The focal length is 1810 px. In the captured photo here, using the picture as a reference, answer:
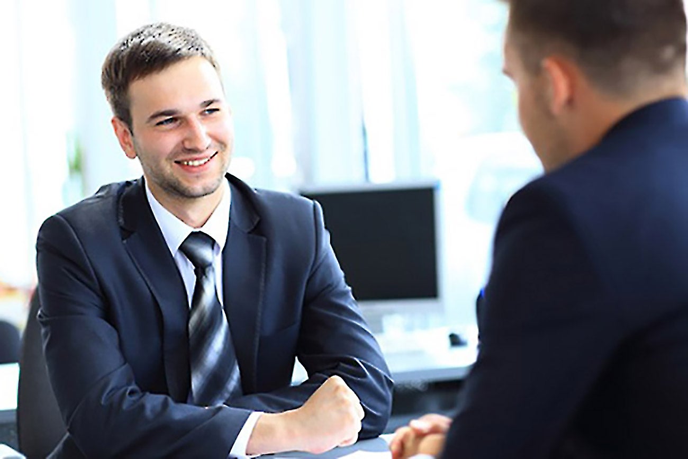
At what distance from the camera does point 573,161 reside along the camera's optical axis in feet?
6.42

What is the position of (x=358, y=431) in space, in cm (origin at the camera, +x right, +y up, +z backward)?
(3, -37, -330)

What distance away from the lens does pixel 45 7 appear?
7771mm

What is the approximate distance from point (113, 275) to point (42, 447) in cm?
53

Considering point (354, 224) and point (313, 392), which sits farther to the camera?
point (354, 224)

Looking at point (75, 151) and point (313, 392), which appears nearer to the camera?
point (313, 392)

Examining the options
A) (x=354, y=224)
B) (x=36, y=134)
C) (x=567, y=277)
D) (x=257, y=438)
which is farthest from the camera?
(x=36, y=134)

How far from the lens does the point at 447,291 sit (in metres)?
8.08

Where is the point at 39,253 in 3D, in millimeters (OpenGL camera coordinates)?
(-624, -50, -3715)

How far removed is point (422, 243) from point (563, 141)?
13.3 ft

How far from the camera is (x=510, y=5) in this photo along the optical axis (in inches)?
81.8

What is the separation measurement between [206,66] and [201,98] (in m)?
0.08

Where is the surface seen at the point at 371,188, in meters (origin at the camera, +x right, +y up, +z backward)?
(0.09, 0.14, -6.18)

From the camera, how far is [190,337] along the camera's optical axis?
3.52 metres

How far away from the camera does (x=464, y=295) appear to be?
8161 millimetres

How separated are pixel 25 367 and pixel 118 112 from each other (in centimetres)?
58

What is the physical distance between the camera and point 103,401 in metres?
3.30

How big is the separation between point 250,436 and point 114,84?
0.93 m

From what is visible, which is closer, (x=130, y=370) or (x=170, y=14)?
(x=130, y=370)

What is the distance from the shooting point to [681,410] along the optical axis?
1.84m

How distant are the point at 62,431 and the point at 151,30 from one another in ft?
2.90

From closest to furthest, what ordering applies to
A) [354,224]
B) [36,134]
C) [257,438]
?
[257,438]
[354,224]
[36,134]

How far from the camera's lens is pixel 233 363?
356cm
